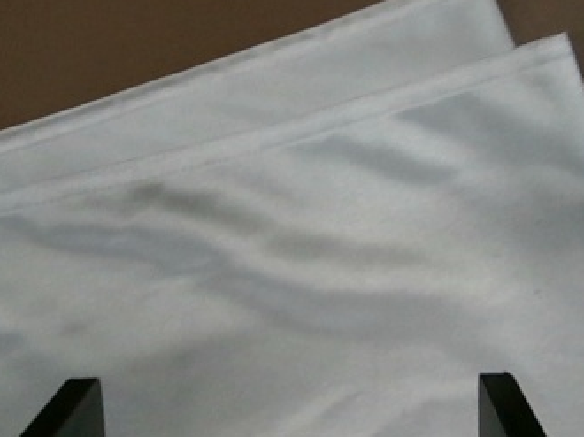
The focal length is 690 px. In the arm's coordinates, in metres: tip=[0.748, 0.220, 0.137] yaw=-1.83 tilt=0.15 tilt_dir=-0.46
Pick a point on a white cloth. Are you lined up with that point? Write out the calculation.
White cloth: pixel (443, 25)
Where the gripper would land: (302, 285)
Gap right in the image ≈ 0.063 m
Gap up in the image ≈ 0.112 m
Image right, in the arm's axes = (cos(yaw), sin(yaw)) = (cos(-1.83), sin(-1.83)) = (-0.256, -0.967)
Image up, in the arm's axes = (-sin(yaw), cos(yaw)) = (0.967, -0.256)
Move = gap right · image right + gap up · image up = 0.063 · (-0.256, -0.967) + 0.112 · (0.967, -0.256) = (0.092, -0.090) m
Goal = tip + move = (0.748, 0.220) + (0.092, -0.090) = (0.840, 0.130) m
Length of the move = √(0.092² + (-0.090)²) = 0.129 m
Lined up (within 0.02 m)? 0.129 ≥ 0.02, so no
